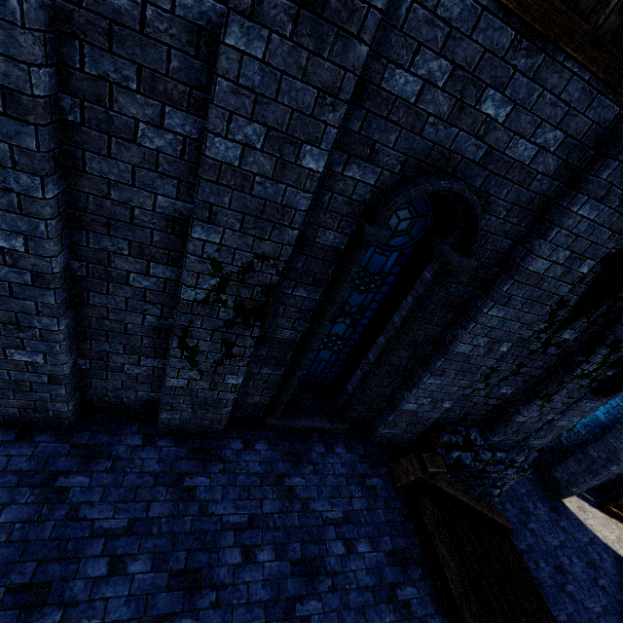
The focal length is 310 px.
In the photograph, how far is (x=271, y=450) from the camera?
5258 millimetres

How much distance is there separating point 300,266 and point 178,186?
148cm

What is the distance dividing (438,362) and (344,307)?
172cm

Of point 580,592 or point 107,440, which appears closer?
point 107,440

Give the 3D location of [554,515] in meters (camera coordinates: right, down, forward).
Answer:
(8.13, 6.82, 10.42)

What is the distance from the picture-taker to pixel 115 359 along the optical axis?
4.11 metres

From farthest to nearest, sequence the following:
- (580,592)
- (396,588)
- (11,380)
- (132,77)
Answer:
(580,592), (396,588), (11,380), (132,77)

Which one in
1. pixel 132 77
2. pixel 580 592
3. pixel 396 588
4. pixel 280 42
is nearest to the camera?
pixel 280 42

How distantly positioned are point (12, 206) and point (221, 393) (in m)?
3.01

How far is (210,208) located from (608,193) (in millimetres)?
4174

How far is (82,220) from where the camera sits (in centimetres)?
296

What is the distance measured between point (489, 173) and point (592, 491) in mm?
15117

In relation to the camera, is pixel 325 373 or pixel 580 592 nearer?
pixel 325 373

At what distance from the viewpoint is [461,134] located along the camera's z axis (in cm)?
302

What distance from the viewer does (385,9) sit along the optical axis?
7.74 feet

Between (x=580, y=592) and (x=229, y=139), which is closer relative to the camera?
(x=229, y=139)

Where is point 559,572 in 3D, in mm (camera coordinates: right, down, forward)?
(7046, 7434, 8859)

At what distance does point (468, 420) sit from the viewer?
6.77 meters

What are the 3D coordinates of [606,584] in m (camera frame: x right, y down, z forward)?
(8.67, 8.01, 9.14)

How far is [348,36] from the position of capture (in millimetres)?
2205

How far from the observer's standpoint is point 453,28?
2.50m

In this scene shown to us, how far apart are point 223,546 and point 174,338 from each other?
2.77 m

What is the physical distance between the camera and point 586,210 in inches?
136
